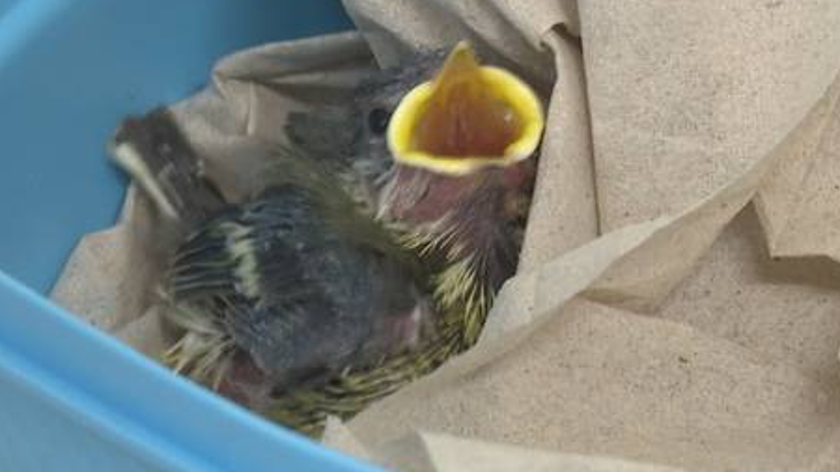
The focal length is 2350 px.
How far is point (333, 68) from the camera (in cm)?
36.9
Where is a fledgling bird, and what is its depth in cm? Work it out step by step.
Location: (351, 237)
Endpoints: (168, 357), (538, 111)
Apparent span = sqrt((538 - 168)^2 + (357 - 111)^2) = 444 px
Physical span: about 6.2 cm
Distance from the camera = focal length * physical span / apparent span = 2350 * 6.2 / 444 = 32.8 cm
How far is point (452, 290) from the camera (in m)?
0.334
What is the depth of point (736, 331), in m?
0.327
